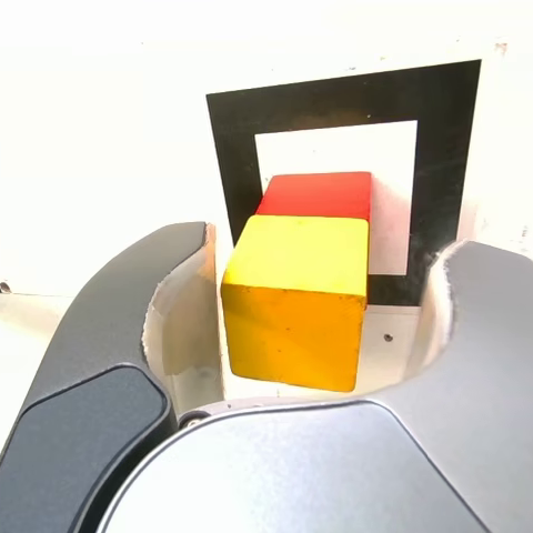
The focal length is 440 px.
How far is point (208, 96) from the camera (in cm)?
17.5
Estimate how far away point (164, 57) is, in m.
0.171
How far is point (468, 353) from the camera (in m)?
0.067
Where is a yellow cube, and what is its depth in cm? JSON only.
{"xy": [294, 283], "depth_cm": 11.7}
